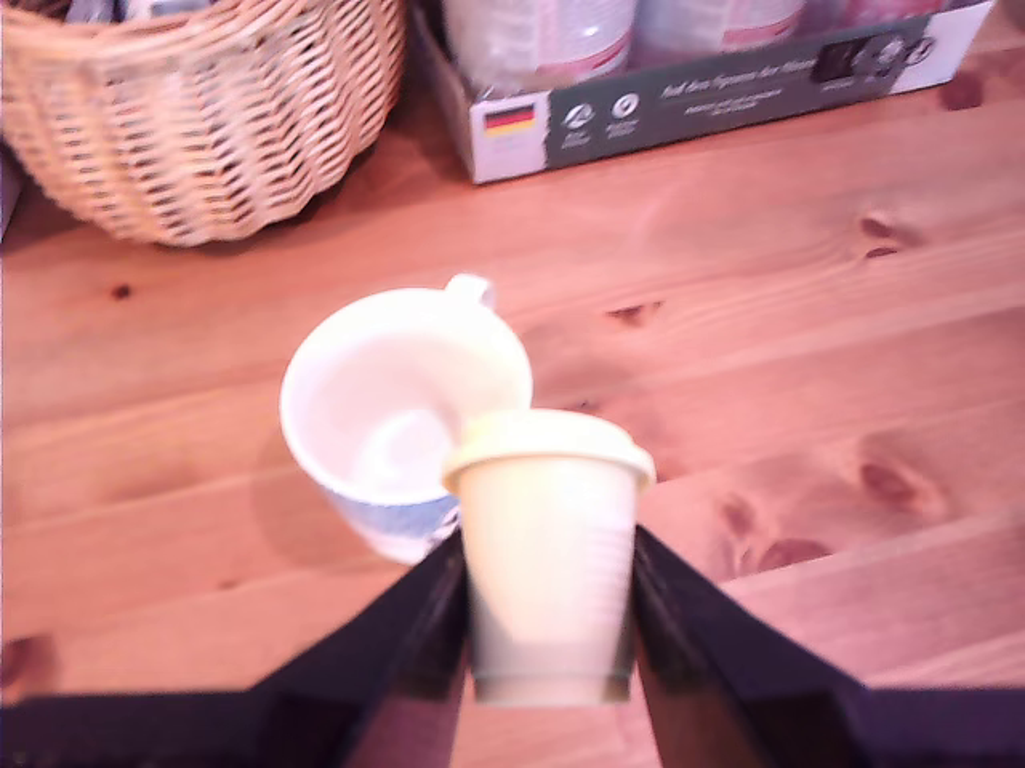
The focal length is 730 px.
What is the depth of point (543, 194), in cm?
40.0
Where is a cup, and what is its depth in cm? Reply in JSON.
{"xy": [381, 388], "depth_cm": 29.8}
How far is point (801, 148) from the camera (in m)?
0.419
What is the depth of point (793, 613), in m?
0.285
